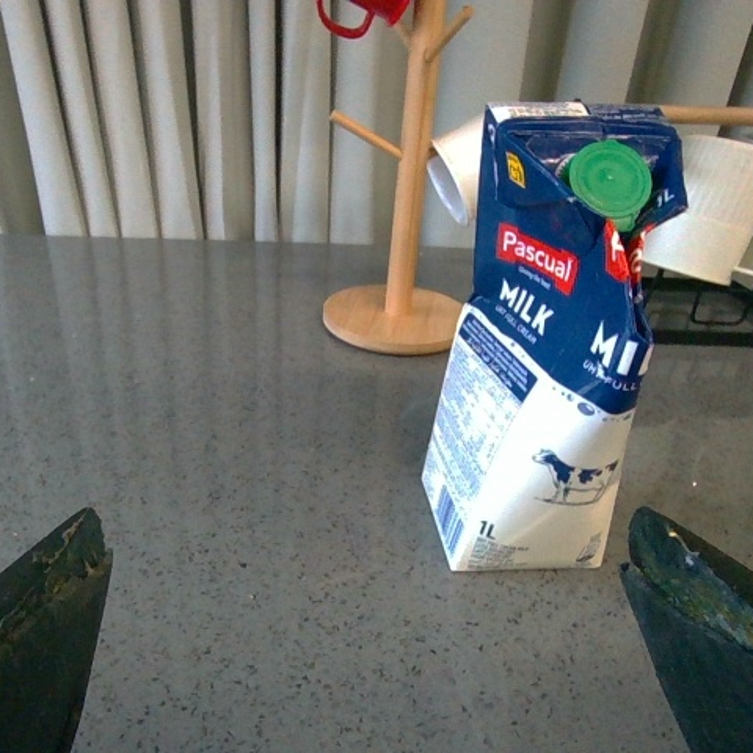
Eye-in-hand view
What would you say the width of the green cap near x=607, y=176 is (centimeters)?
Close to 2.9cm.
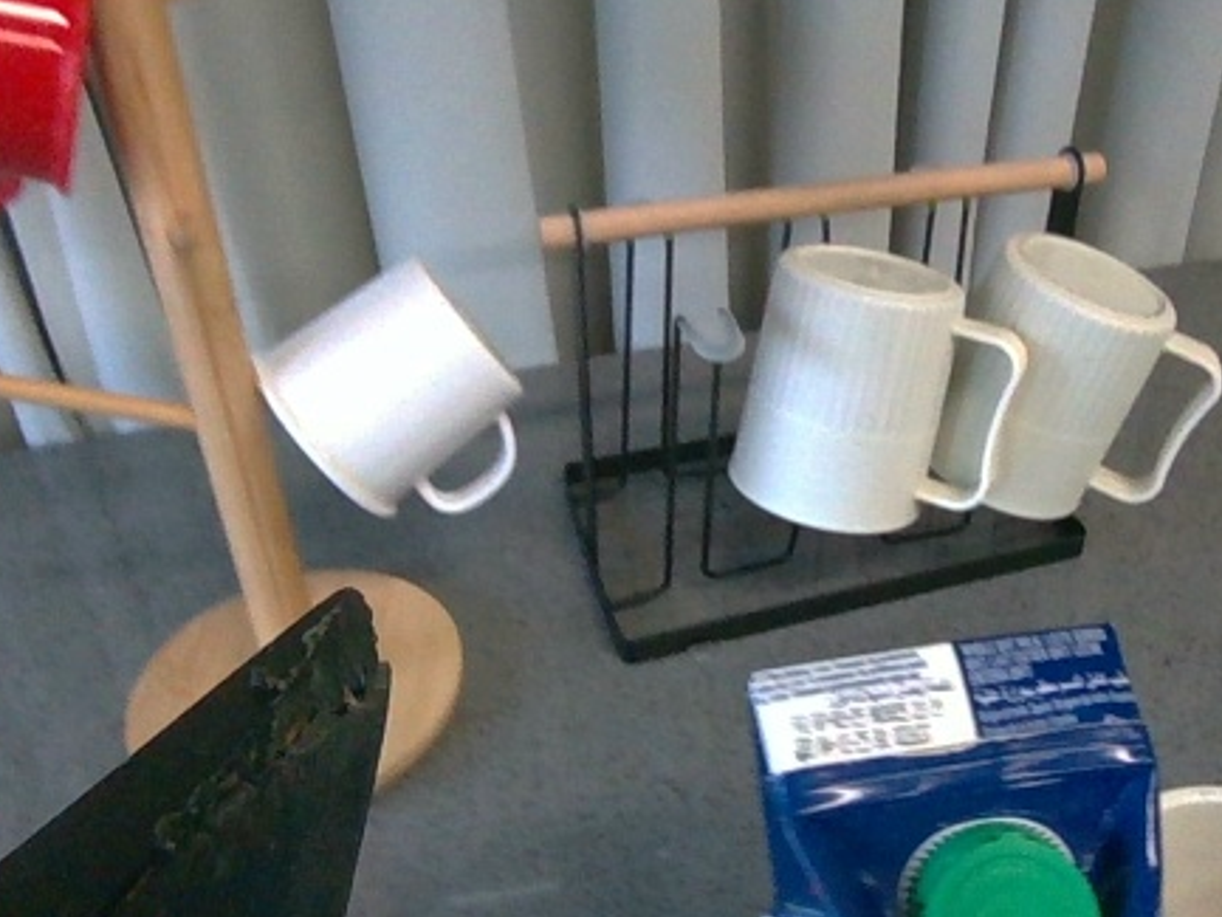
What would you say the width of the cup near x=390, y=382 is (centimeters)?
Close to 6.8cm.
